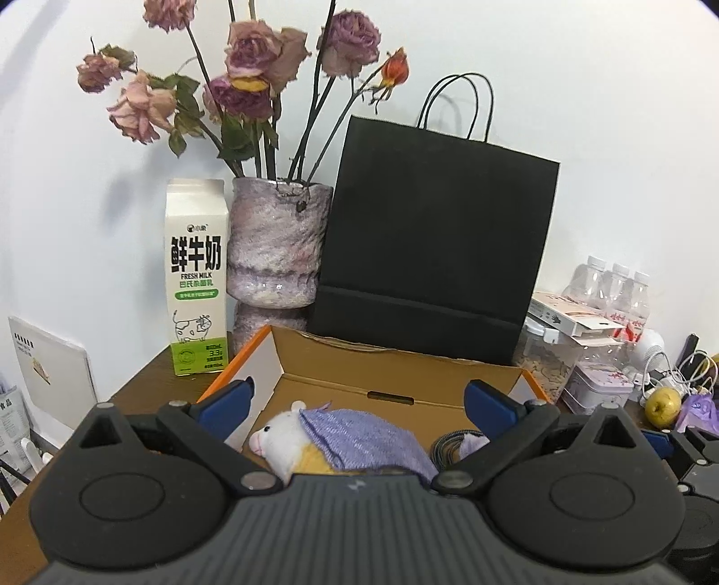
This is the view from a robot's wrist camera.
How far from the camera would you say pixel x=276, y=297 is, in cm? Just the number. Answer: 37.9
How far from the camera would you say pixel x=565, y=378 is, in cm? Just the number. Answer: 41.4
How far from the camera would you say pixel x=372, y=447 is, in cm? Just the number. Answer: 22.7
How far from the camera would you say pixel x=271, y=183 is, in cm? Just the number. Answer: 33.8
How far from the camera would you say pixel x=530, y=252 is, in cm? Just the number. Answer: 34.9
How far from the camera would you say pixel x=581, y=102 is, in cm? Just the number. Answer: 38.2
